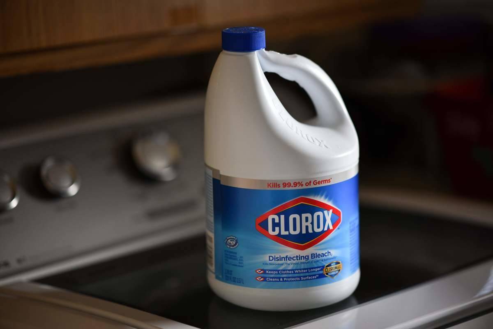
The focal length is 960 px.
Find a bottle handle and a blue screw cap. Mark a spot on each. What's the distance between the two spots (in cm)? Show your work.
Bottle handle: pixel (309, 84), depth ≈ 103.4 cm
Blue screw cap: pixel (243, 39), depth ≈ 97.7 cm
Difference across the image ≈ 8.2 cm
Depth difference = 103.4 - 97.7 = 5.7 cm
Total distance = sqrt(difference across the image^2 + depth difference^2) = sqrt(8.2^2 + 5.7^2) = 10.0 cm
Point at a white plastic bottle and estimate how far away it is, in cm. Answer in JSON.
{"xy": [277, 183], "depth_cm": 98.3}
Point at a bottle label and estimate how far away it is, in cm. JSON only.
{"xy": [282, 230], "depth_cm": 100.0}
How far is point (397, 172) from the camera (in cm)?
150.4
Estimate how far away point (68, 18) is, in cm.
113.4
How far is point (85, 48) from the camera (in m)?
1.17
